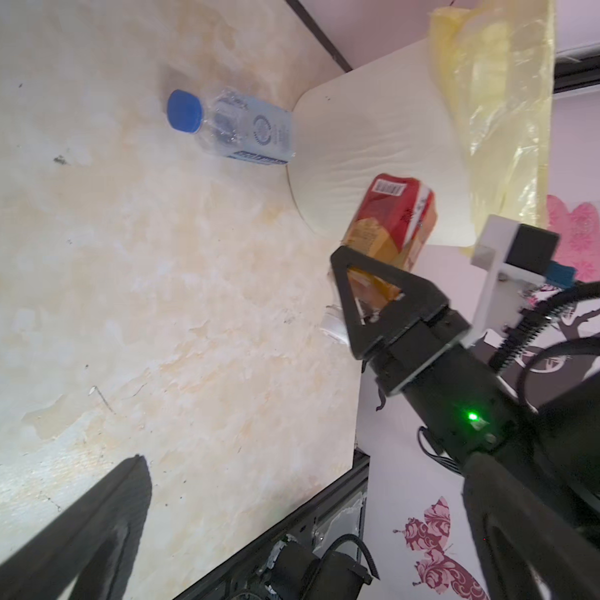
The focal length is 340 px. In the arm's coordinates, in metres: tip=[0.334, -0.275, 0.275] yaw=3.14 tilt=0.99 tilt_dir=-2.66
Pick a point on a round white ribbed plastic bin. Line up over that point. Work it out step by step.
Round white ribbed plastic bin: at (373, 121)
Spot straight below the gripper: (16, 345)
Gap right in the picture ≈ 0.291 m
Gap up in the picture ≈ 0.205 m
Picture right, in the arm's axes = (cos(yaw), sin(yaw)) = (cos(3.14), sin(3.14)) = (-1.000, 0.002)
Picture up, in the arm's axes = (-sin(yaw), cos(yaw)) = (-0.002, -1.000)
Move = gap right * picture right + gap up * picture up = 0.291 * (-1.000, 0.002) + 0.205 * (-0.002, -1.000) = (-0.291, -0.204) m
Goal = tip + move = (0.334, -0.275) + (-0.291, -0.204) = (0.043, -0.479) m
Distance to move = sqrt((-0.291)^2 + (-0.204)^2) = 0.355 m
Already lined up (within 0.02 m)? 0.355 >= 0.02, so no
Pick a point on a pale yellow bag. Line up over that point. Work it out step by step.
Pale yellow bag: at (493, 44)
Spot straight below the gripper: (16, 345)
Gap right in the picture ≈ 0.274 m
Gap up in the picture ≈ 0.234 m
Picture right, in the arm's axes = (cos(yaw), sin(yaw)) = (cos(3.14), sin(3.14)) = (-1.000, 0.002)
Picture up, in the arm's axes = (-sin(yaw), cos(yaw)) = (-0.002, -1.000)
Move = gap right * picture right + gap up * picture up = 0.274 * (-1.000, 0.002) + 0.234 * (-0.002, -1.000) = (-0.274, -0.233) m
Goal = tip + move = (0.334, -0.275) + (-0.274, -0.233) = (0.060, -0.508) m
Distance to move = sqrt((-0.274)^2 + (-0.233)^2) = 0.360 m
Already lined up (within 0.02 m)? 0.360 >= 0.02, so no
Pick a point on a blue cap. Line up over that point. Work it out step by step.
Blue cap: at (186, 113)
Spot straight below the gripper: (16, 345)
Gap right in the picture ≈ 0.119 m
Gap up in the picture ≈ 0.184 m
Picture right, in the arm's axes = (cos(yaw), sin(yaw)) = (cos(3.14), sin(3.14)) = (-1.000, 0.002)
Picture up, in the arm's axes = (-sin(yaw), cos(yaw)) = (-0.002, -1.000)
Move = gap right * picture right + gap up * picture up = 0.119 * (-1.000, 0.002) + 0.184 * (-0.002, -1.000) = (-0.119, -0.184) m
Goal = tip + move = (0.334, -0.275) + (-0.119, -0.184) = (0.215, -0.459) m
Distance to move = sqrt((-0.119)^2 + (-0.184)^2) = 0.219 m
Already lined up (within 0.02 m)? 0.219 >= 0.02, so no
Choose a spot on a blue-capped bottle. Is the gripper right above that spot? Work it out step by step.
Blue-capped bottle: at (240, 128)
Spot straight below the gripper: (16, 345)
Gap right in the picture ≈ 0.169 m
Gap up in the picture ≈ 0.183 m
Picture right, in the arm's axes = (cos(yaw), sin(yaw)) = (cos(3.14), sin(3.14)) = (-1.000, 0.002)
Picture up, in the arm's axes = (-sin(yaw), cos(yaw)) = (-0.002, -1.000)
Move = gap right * picture right + gap up * picture up = 0.169 * (-1.000, 0.002) + 0.183 * (-0.002, -1.000) = (-0.169, -0.183) m
Goal = tip + move = (0.334, -0.275) + (-0.169, -0.183) = (0.165, -0.458) m
Distance to move = sqrt((-0.169)^2 + (-0.183)^2) = 0.249 m
Lined up (within 0.02 m)? 0.249 >= 0.02, so no
